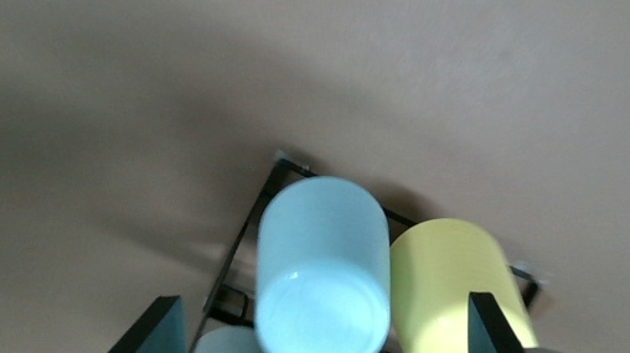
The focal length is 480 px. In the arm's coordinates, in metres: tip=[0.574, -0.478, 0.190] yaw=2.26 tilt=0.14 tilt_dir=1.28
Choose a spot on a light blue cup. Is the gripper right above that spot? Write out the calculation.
Light blue cup: at (324, 274)
Where the gripper would land: (325, 214)
Error right in the image ≈ -0.001 m
Error up in the image ≈ -0.016 m
Image right, in the arm's axes = (cos(yaw), sin(yaw)) = (cos(2.26), sin(2.26)) = (-0.636, 0.772)
Image up, in the arm's axes = (-sin(yaw), cos(yaw)) = (-0.772, -0.636)
Move = error right · image right + error up · image up = -0.001 · (-0.636, 0.772) + (-0.016) · (-0.772, -0.636) = (0.013, 0.009) m
New position = tip + move = (0.574, -0.478) + (0.013, 0.009) = (0.587, -0.469) m
Length of the move = √(0.013² + 0.009²) = 0.016 m
Lined up (within 0.02 m)? 0.016 < 0.02, so yes
